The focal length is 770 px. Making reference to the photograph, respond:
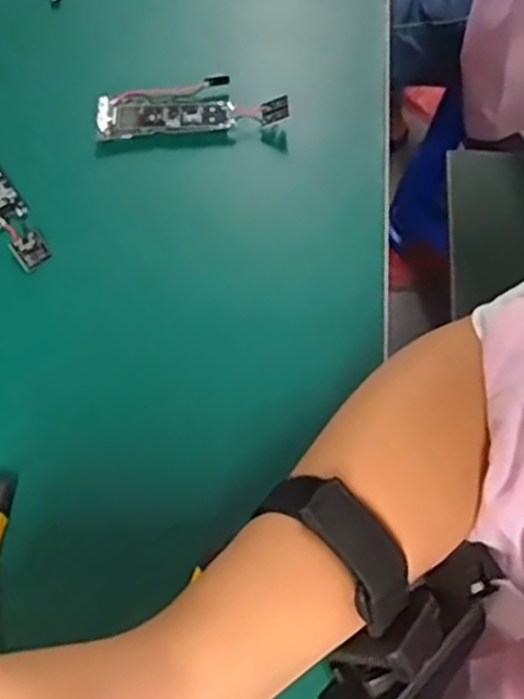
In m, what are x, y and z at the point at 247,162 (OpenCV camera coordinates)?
(-0.009, -0.114, 0.461)

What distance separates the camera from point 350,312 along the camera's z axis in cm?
46.6

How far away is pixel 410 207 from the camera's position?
1.305 m

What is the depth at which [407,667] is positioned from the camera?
10.88 inches

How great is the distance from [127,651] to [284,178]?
30.5 centimetres

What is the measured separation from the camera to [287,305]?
468mm

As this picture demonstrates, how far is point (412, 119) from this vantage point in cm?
145.6

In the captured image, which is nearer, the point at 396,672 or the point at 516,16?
the point at 396,672

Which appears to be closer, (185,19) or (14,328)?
(14,328)

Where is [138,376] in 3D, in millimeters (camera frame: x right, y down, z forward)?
(-72, 15, 453)

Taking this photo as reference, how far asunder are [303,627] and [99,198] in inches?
11.24

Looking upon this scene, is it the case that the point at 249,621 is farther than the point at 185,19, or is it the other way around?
the point at 185,19

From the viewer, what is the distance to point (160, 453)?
44.8 centimetres

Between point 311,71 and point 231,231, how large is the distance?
120 millimetres

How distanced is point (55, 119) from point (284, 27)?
0.166 meters

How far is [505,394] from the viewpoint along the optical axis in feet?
0.992

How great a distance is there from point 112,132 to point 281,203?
0.358 ft

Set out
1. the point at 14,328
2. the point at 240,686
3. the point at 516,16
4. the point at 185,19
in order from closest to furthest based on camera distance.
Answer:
1. the point at 240,686
2. the point at 14,328
3. the point at 185,19
4. the point at 516,16

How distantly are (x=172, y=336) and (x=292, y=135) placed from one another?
0.467 ft

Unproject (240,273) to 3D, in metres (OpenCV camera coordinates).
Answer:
(-0.013, -0.047, 0.467)

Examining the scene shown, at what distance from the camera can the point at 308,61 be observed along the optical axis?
1.609ft

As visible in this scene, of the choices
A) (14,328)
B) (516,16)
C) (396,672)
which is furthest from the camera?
(516,16)

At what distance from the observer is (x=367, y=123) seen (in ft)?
1.530
